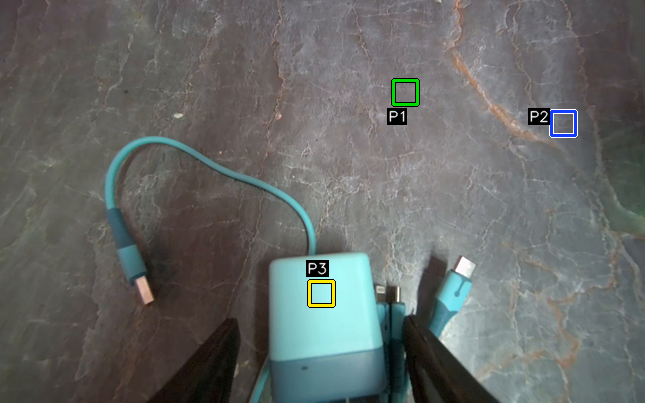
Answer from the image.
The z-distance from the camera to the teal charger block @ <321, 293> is 8.7 centimetres.
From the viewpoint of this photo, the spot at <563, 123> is 13.1 centimetres away.
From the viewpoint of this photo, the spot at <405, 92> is 14.2 centimetres away.
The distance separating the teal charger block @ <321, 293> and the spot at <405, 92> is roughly 12.3 centimetres.
